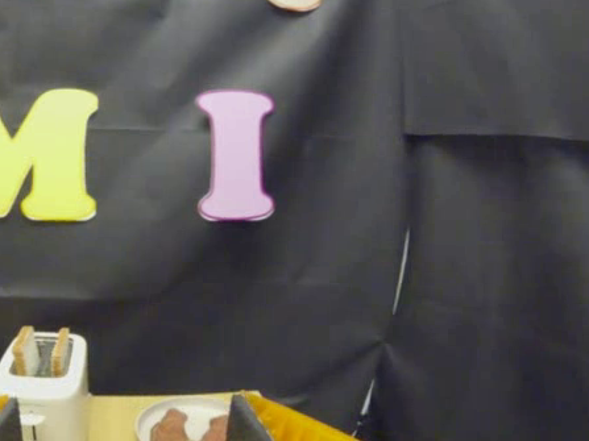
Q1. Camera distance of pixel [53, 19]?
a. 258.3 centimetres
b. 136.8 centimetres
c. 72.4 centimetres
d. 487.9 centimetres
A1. c. 72.4 centimetres

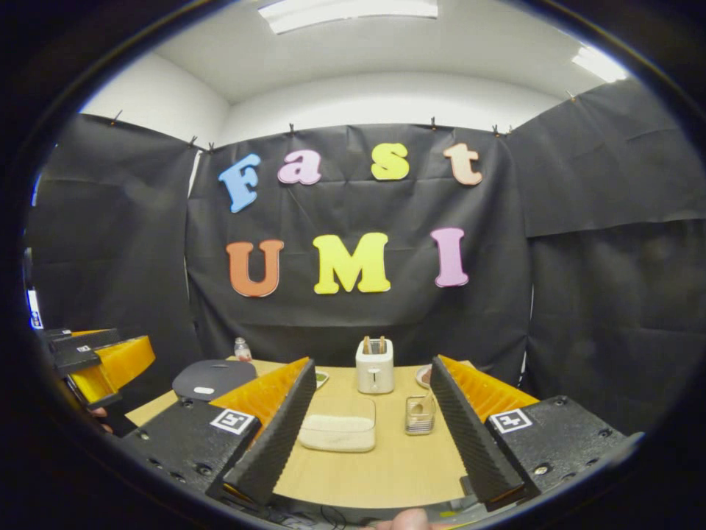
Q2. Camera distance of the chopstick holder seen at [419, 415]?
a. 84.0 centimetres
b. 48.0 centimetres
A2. b. 48.0 centimetres

